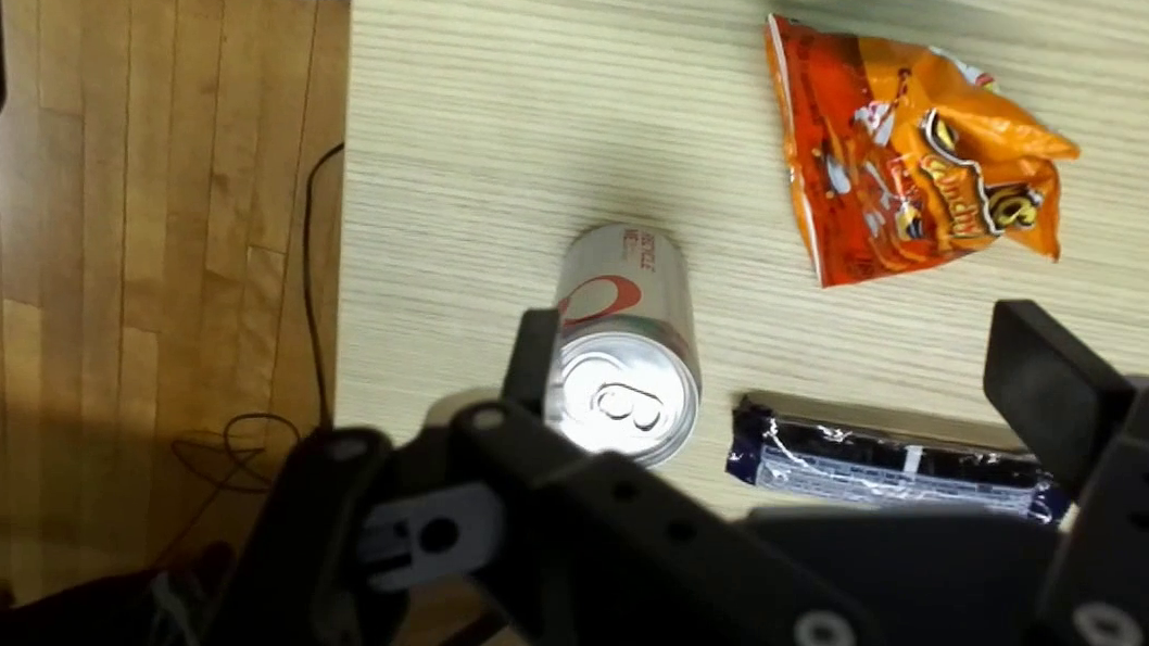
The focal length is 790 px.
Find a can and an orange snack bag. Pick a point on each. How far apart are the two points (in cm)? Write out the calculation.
Can: at (626, 389), depth ≈ 25.7 cm
Orange snack bag: at (920, 155), depth ≈ 27.2 cm
Difference across the image ≈ 12.7 cm
Depth difference = 27.2 − 25.7 = 1.5 cm
Straight-line distance = √(difference across the image² + depth difference²) = √(12.7² + 1.5²) = 12.8 cm
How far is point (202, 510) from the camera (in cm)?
134.0
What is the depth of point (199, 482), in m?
1.319
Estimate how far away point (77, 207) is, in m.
1.143
